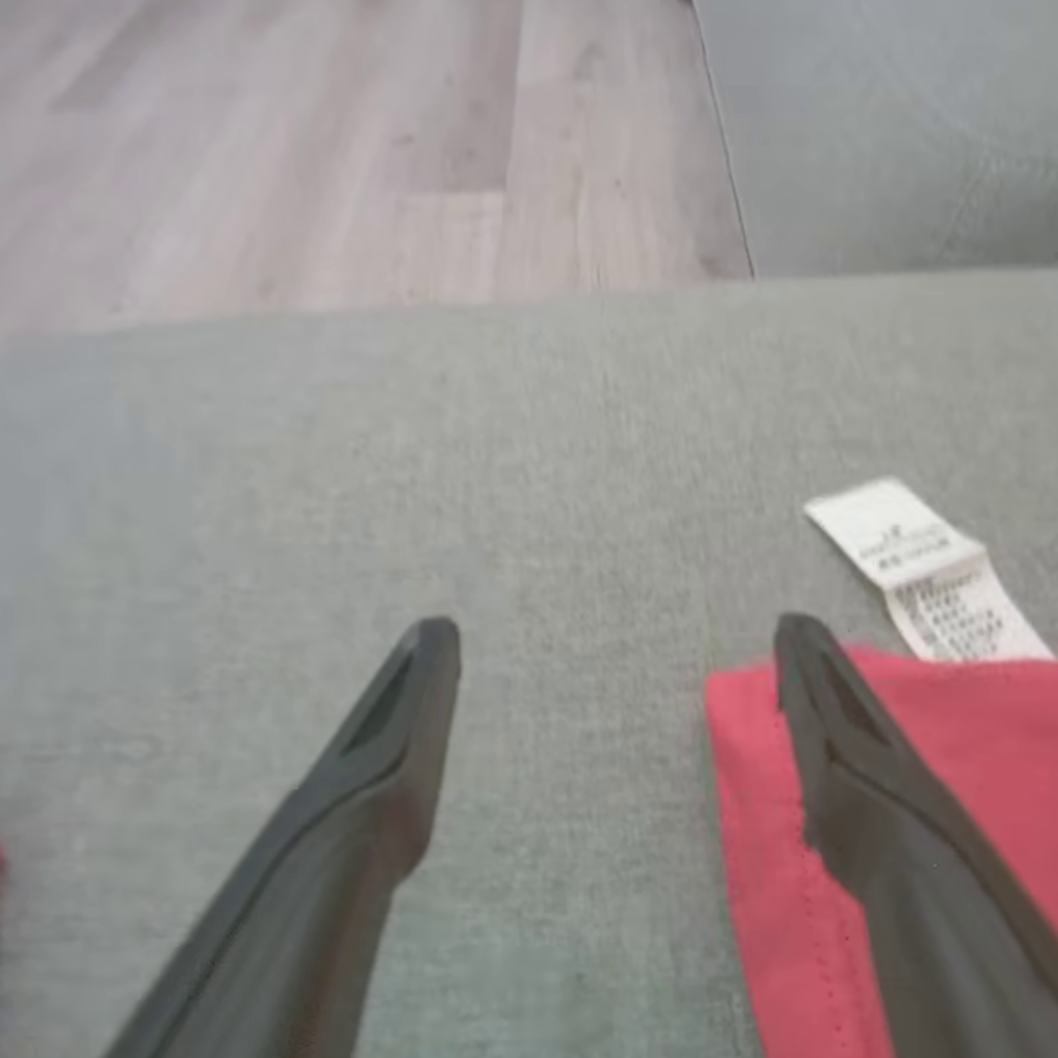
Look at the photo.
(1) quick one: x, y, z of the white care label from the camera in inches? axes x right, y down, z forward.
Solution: 2.9, -0.2, 7.5
